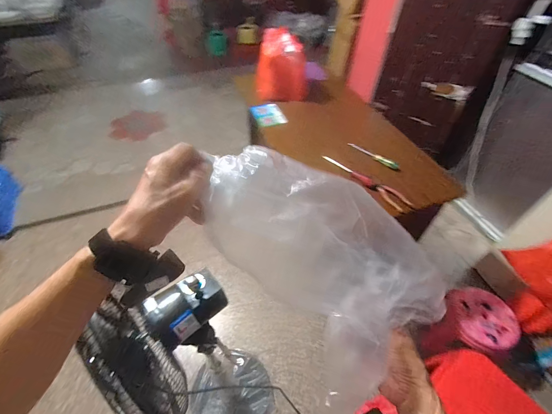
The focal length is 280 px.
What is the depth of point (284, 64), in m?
1.270
